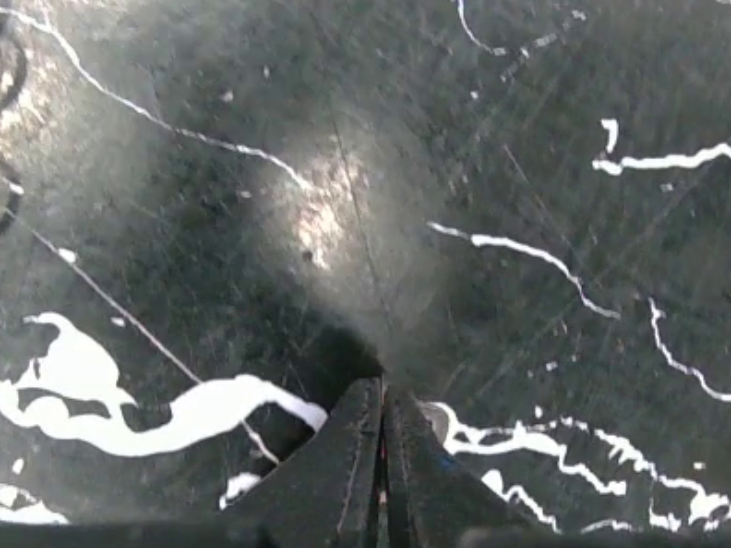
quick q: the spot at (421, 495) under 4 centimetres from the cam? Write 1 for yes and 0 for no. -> 0
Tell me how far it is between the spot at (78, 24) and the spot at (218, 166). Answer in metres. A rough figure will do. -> Estimated: 0.03 metres.
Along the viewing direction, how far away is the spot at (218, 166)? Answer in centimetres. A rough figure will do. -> The depth is 14 centimetres.
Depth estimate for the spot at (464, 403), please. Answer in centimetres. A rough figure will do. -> Close to 16 centimetres.
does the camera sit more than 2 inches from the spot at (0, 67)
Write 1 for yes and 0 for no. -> 1
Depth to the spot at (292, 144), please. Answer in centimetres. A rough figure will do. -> Estimated at 14 centimetres.
